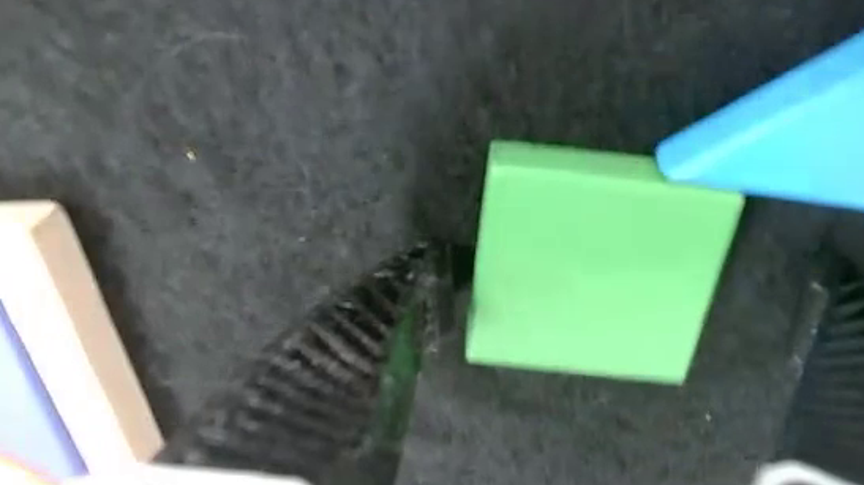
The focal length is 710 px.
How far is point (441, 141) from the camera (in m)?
0.106
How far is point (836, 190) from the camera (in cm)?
9.8
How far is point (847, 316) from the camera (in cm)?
10.1
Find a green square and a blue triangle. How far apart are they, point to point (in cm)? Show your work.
Green square: pixel (602, 255), depth: about 10.4 cm
Blue triangle: pixel (850, 131), depth: about 9.4 cm
Gap in the image plane: about 3.5 cm
Depth gap = 10.4 - 9.4 = 1.0 cm
Total distance = sqrt(gap in the image plane^2 + depth gap^2) = sqrt(3.5^2 + 1.0^2) = 3.6 cm
